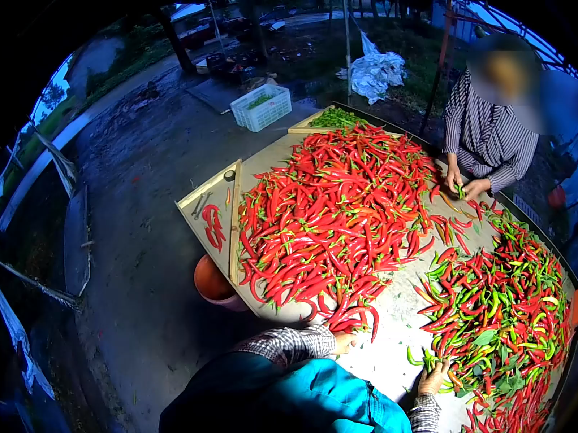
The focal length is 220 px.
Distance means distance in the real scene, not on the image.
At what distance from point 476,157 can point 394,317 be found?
78.2cm

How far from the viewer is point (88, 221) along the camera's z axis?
2.036 m

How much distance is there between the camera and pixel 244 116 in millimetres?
2308

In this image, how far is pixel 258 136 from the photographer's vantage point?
243.4 cm

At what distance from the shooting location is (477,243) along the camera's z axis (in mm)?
684

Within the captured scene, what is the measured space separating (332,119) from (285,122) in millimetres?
1424

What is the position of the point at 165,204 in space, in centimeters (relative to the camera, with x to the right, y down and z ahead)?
(-119.5, -11.5, 191.3)

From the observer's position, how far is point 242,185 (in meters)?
1.004

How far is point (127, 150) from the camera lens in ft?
9.167

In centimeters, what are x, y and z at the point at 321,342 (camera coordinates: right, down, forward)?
(7.8, 29.4, 45.5)

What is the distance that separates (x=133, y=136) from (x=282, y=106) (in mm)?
2750

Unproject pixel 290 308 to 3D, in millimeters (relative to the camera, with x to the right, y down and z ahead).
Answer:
(6, 293, 664)

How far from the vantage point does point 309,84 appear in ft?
13.766

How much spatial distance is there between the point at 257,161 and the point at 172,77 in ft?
18.942

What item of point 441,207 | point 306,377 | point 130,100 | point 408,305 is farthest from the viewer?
point 130,100

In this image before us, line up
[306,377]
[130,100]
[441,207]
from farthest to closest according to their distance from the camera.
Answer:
[130,100] → [441,207] → [306,377]

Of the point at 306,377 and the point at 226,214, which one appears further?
the point at 226,214

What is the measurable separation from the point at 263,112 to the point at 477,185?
7.001 feet

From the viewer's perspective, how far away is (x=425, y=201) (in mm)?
802

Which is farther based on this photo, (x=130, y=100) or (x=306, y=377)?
(x=130, y=100)

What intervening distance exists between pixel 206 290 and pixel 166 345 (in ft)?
2.173

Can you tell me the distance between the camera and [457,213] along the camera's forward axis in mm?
780
